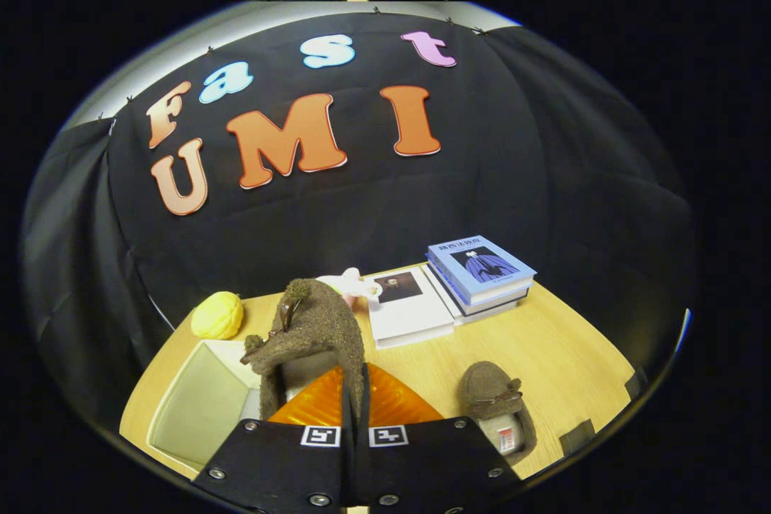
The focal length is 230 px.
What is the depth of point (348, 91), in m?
0.534
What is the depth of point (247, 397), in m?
0.340
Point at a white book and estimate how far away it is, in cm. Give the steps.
Location: (410, 313)
Opposite edges: (369, 314), (441, 299)
Apparent size = sqrt((441 - 369)^2 + (314 - 299)^2) = 74 px
Actual size ≈ 16.0 cm
Distance from the camera = focal length * actual size / apparent size = 230 * 16.0 / 74 = 49.7 cm
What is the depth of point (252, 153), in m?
0.612
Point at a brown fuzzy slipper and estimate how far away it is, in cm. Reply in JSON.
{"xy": [492, 402], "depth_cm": 20.6}
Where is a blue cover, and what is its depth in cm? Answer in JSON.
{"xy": [473, 261], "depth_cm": 47.0}
